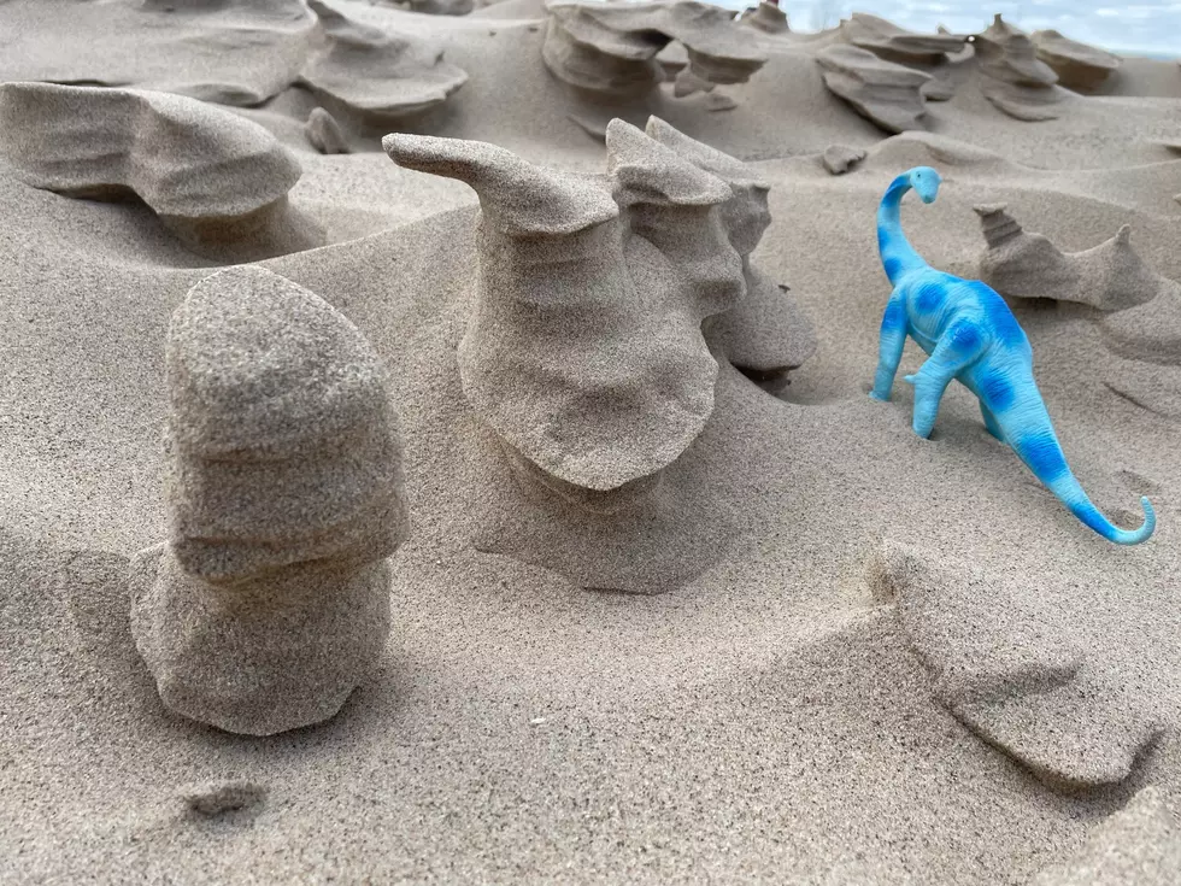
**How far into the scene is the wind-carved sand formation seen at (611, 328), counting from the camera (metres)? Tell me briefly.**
Roughly 0.41 m.

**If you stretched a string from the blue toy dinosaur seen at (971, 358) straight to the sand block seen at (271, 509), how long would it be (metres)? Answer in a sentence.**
My estimate is 0.28 m.

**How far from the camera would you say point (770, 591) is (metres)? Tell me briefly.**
Depth: 0.40 m.

